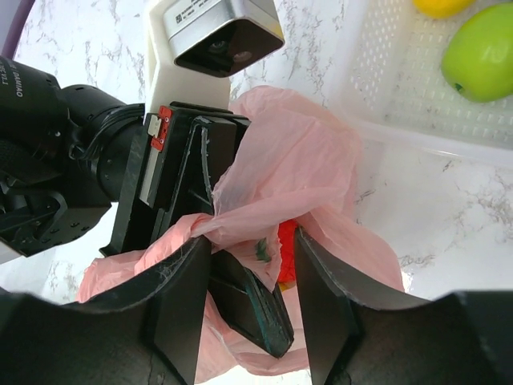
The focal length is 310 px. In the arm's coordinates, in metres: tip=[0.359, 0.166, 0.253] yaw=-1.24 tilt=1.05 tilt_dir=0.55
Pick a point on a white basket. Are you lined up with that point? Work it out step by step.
White basket: pixel (390, 91)
Spot straight below the gripper: (250, 236)
Error right in the picture ≈ 0.083 m
Error up in the picture ≈ 0.166 m
Picture right, in the arm's axes = (cos(yaw), sin(yaw)) = (cos(-1.24), sin(-1.24)) = (0.325, -0.946)
Picture up, in the arm's axes = (-sin(yaw), cos(yaw)) = (0.946, 0.325)
Move = error right × picture right + error up × picture up = 0.083 × (0.325, -0.946) + 0.166 × (0.946, 0.325) = (0.184, -0.025) m
Goal = tip + move = (0.359, 0.166) + (0.184, -0.025) = (0.543, 0.141) m
Length of the move = √(0.184² + (-0.025)²) = 0.186 m
Lined up (within 0.02 m)? 0.186 ≥ 0.02, so no
